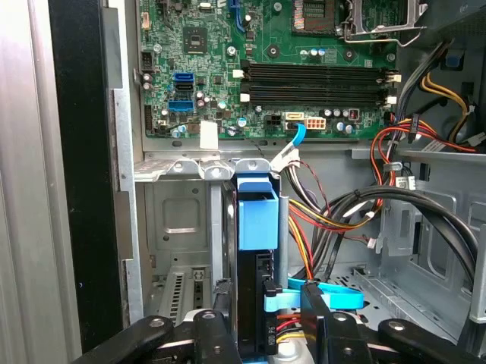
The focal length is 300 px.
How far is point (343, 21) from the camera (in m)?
0.283
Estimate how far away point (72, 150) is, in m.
0.122
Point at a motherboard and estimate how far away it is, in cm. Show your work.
Position in the image: (255, 67)
Endpoints: (140, 69), (393, 69)
Apparent span = 393 − 140 = 253 px
Real span ≈ 23.5 cm
Depth = focal length × real span / apparent span = 300 × 23.5 / 253 = 27.9 cm
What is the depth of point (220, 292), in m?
0.143
